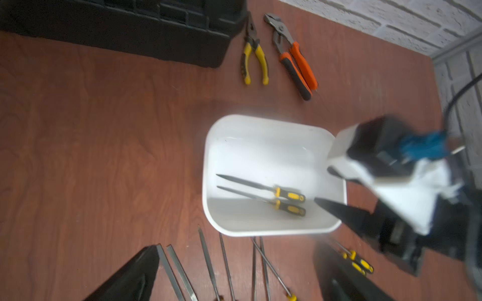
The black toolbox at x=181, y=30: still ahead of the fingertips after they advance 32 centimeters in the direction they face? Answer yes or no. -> no
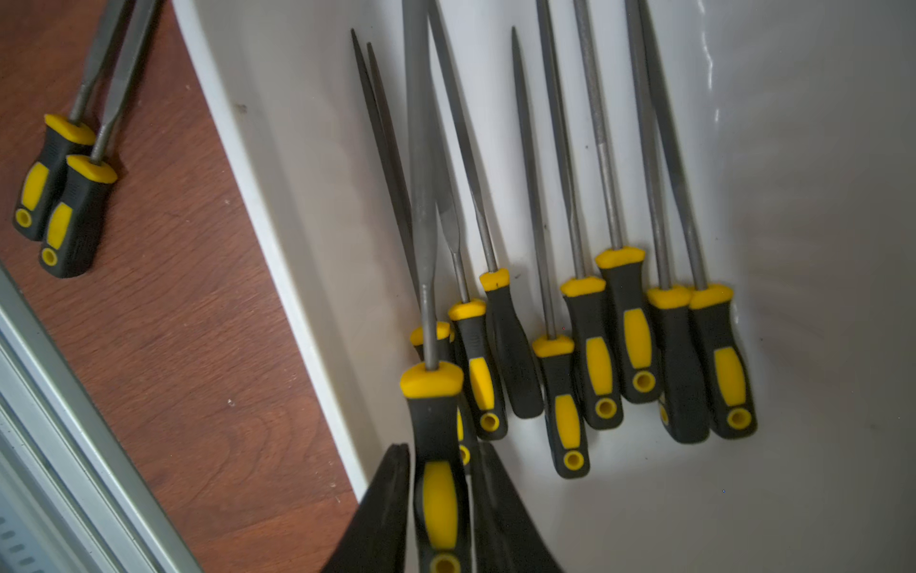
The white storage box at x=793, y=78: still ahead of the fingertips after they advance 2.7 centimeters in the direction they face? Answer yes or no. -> yes
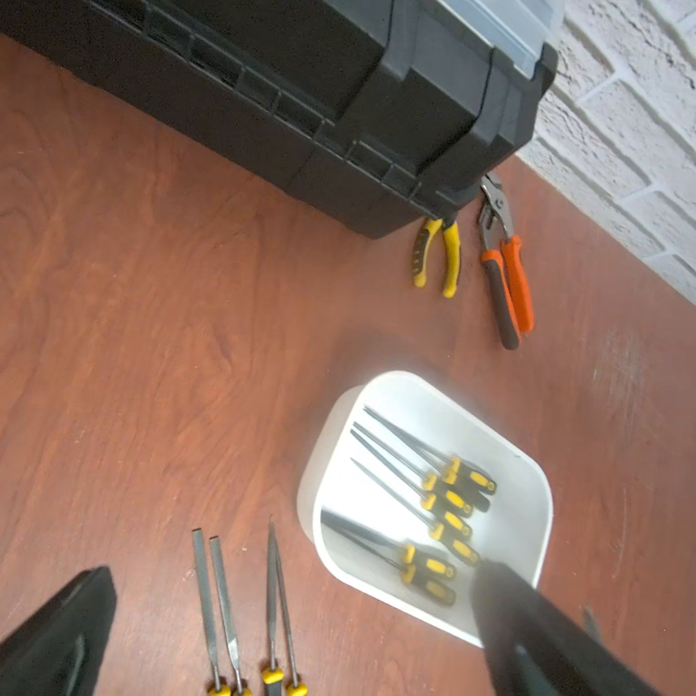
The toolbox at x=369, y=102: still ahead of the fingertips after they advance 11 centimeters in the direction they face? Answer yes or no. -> yes
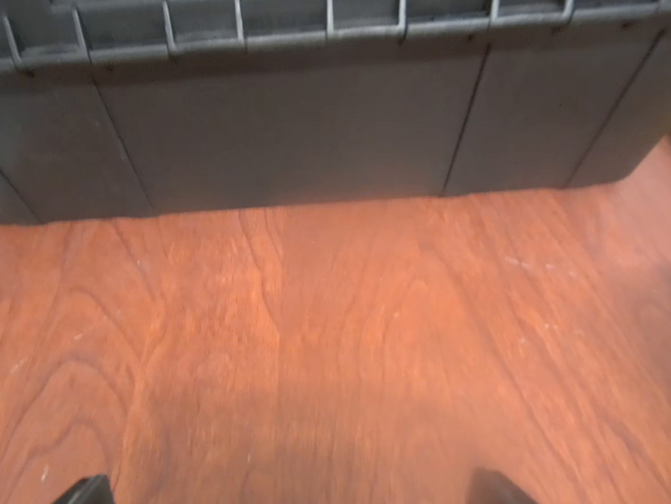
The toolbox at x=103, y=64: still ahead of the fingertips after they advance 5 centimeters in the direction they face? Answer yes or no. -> yes
